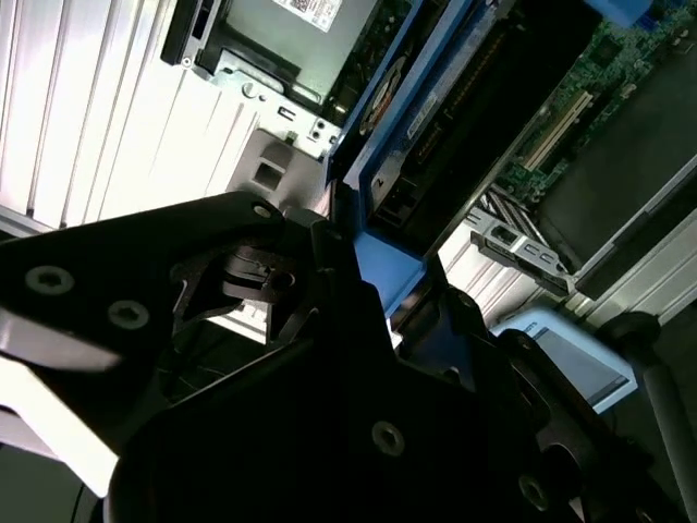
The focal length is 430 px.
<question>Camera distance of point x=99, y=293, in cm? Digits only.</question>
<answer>6.9</answer>
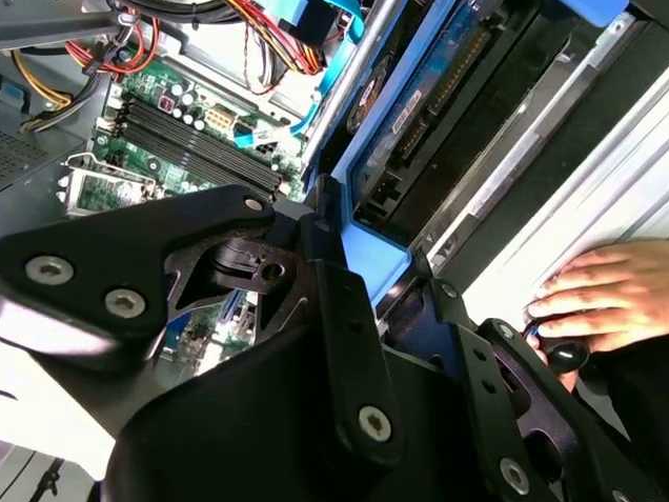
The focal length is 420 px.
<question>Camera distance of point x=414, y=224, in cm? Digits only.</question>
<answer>14.1</answer>
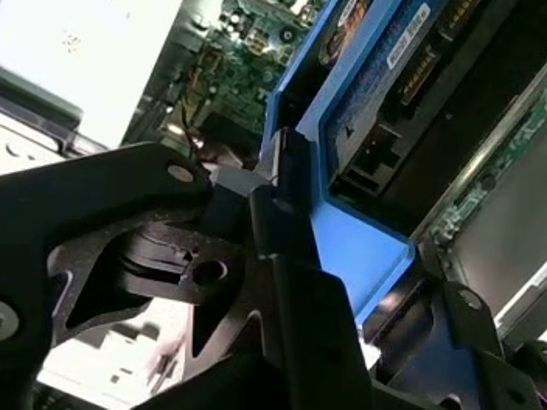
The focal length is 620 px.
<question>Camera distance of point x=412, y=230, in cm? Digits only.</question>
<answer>13.8</answer>
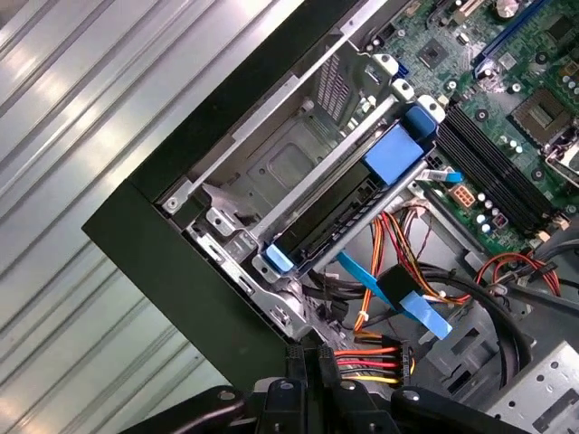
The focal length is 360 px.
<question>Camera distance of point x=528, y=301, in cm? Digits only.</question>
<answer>28.2</answer>
